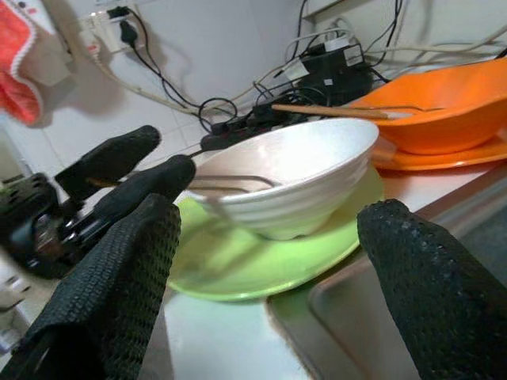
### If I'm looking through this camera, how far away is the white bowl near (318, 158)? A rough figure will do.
0.28 metres.

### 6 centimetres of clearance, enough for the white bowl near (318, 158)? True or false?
False.

